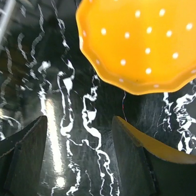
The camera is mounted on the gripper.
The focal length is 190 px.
The dotted orange scalloped plate located at x=153, y=31 appears at a camera distance of 27 cm.
From the lens, point x=82, y=117 is about 30 cm away.
Point x=178, y=135 appears at a camera distance of 29 cm.
distance from point x=91, y=10 to the dotted orange scalloped plate located at x=153, y=31 is roughly 9 cm
Measured from the camera, point x=78, y=55 is 29 cm away.
Along the camera's viewing axis, point x=126, y=8 is 27 cm out.
Point x=91, y=10 appears at a camera distance of 27 cm.
A string stretched from point x=78, y=55 to point x=1, y=73 would measure 14 cm.
